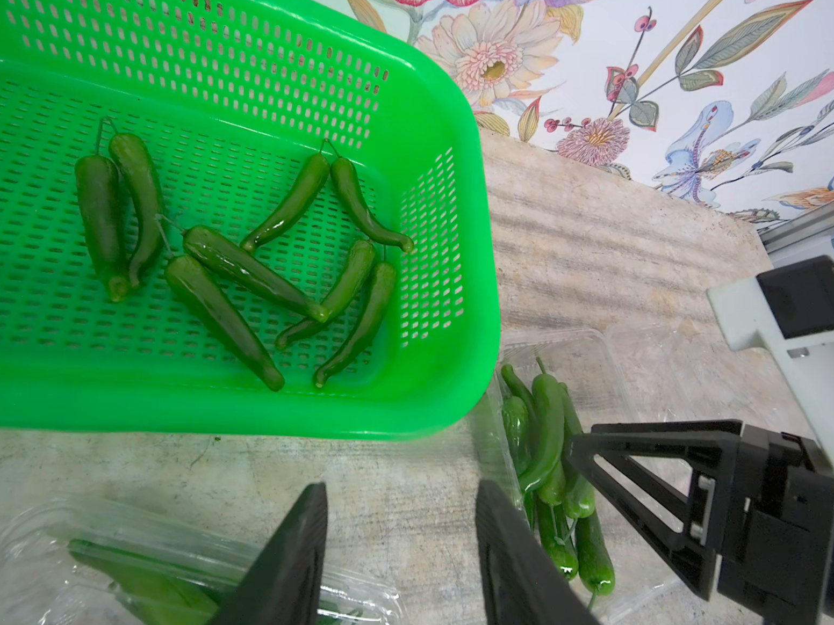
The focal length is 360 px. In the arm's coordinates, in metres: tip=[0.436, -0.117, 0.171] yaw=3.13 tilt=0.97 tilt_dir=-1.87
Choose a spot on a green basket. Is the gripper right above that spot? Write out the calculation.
Green basket: pixel (239, 74)
Going straight down, the gripper lands at: (309, 494)
Error right in the picture ≈ -0.087 m
Error up in the picture ≈ 0.262 m
Picture right, in the arm's axes = (cos(yaw), sin(yaw)) = (cos(3.13), sin(3.13)) = (-1.000, 0.012)
Picture up, in the arm's axes = (-sin(yaw), cos(yaw)) = (-0.012, -1.000)
Move = error right × picture right + error up × picture up = -0.087 × (-1.000, 0.012) + 0.262 × (-0.012, -1.000) = (0.084, -0.263) m
New position = tip + move = (0.436, -0.117) + (0.084, -0.263) = (0.520, -0.380) m
Length of the move = √(0.084² + (-0.263)²) = 0.276 m
Lined up (within 0.02 m)? 0.276 ≥ 0.02, so no
